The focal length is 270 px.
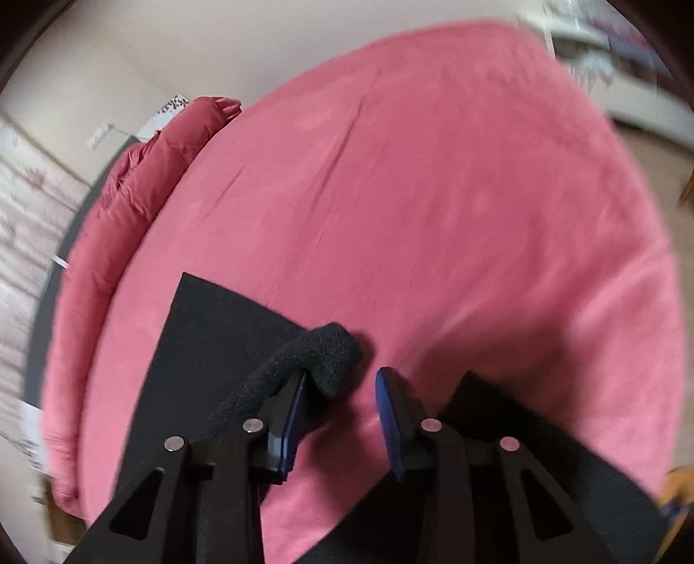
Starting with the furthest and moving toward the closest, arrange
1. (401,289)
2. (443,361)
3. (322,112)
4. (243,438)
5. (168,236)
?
(168,236) → (322,112) → (401,289) → (443,361) → (243,438)

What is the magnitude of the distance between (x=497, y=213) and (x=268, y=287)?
0.168 meters

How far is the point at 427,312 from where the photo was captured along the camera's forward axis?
0.432ft

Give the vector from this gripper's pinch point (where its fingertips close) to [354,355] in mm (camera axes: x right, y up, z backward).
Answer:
(5, 11, -3)

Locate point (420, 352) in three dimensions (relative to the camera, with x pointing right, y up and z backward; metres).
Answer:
(0.038, -0.024, -0.125)

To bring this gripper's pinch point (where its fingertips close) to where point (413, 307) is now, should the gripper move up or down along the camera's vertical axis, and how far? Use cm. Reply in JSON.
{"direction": "up", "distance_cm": 3.4}

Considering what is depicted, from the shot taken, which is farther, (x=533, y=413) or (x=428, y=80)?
(x=428, y=80)

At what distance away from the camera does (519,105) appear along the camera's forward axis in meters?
0.154

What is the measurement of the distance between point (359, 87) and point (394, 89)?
3.26 inches

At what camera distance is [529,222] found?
12.0 cm

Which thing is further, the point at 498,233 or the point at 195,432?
the point at 195,432

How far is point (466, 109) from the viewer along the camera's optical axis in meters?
0.182

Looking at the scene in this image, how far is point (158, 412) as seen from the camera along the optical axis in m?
0.208

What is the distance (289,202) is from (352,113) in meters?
0.155

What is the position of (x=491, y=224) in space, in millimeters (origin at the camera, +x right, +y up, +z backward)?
(86, 45, -132)

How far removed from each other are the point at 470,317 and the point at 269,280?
0.486ft

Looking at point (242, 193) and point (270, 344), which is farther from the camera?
point (242, 193)

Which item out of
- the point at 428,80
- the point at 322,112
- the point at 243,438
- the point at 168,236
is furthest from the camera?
the point at 168,236

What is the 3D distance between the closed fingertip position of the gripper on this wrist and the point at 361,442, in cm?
3.4

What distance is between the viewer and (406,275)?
0.147 meters

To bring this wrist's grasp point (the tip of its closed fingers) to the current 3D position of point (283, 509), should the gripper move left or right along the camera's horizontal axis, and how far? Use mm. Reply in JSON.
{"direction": "left", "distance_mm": 34}

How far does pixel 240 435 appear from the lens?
0.072m

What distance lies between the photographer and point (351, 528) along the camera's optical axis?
97 mm

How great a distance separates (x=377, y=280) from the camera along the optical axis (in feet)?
0.510

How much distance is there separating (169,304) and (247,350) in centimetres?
20.0

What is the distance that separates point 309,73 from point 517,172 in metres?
0.731

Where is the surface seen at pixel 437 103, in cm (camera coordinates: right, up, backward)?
(9.8, 20.5, -20.7)
